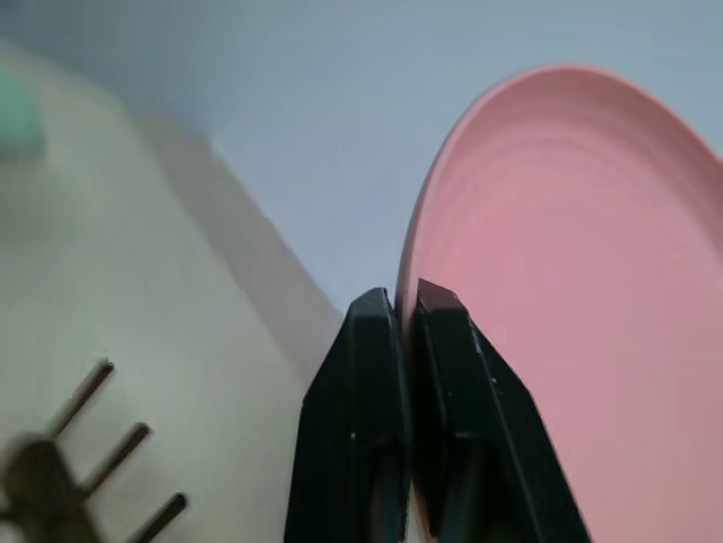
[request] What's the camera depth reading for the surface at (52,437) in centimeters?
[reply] About 25.8cm.
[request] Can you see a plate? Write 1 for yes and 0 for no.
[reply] 1
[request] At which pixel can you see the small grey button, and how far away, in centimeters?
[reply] I don't see a small grey button.
